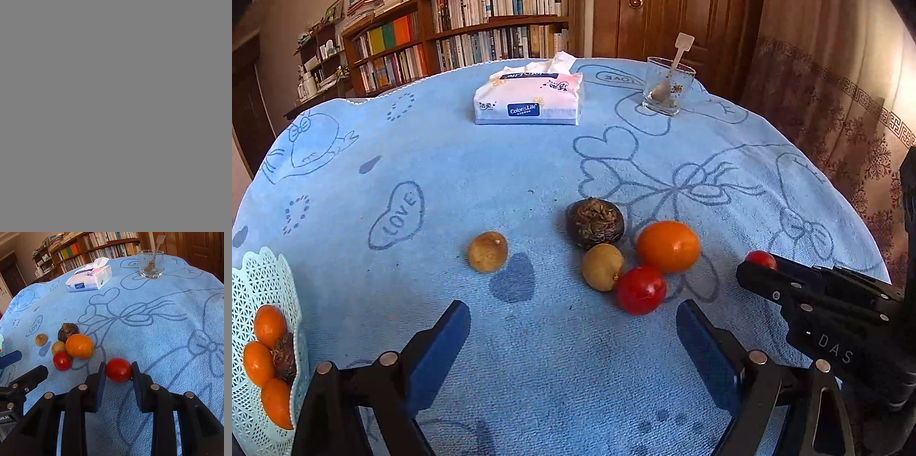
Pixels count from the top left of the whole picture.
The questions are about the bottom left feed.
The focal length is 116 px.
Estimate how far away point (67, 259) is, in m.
1.437
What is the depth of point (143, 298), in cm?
22.1
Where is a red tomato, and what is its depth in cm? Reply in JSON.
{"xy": [118, 370], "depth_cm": 10.9}
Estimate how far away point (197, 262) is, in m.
0.803
